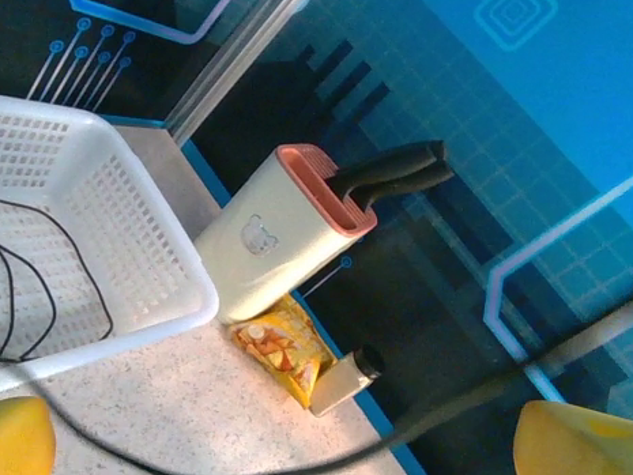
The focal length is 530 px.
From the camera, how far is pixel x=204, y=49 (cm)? Approximately 80.0 cm.
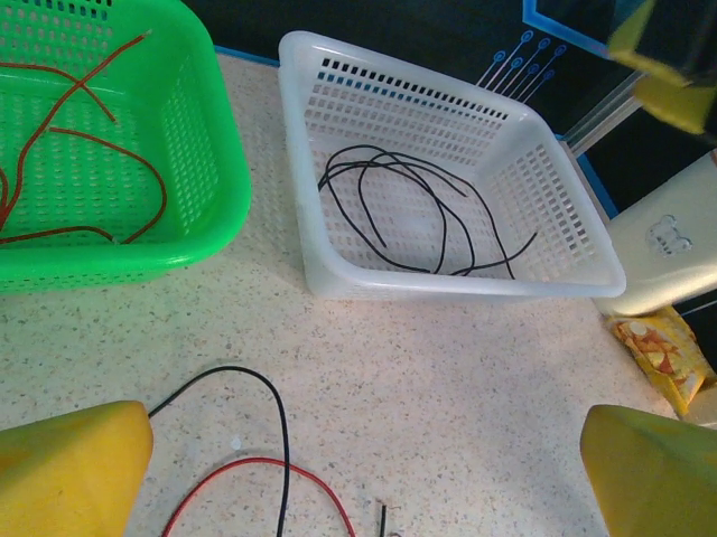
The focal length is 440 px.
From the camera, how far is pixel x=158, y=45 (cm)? Approximately 36.0 cm.
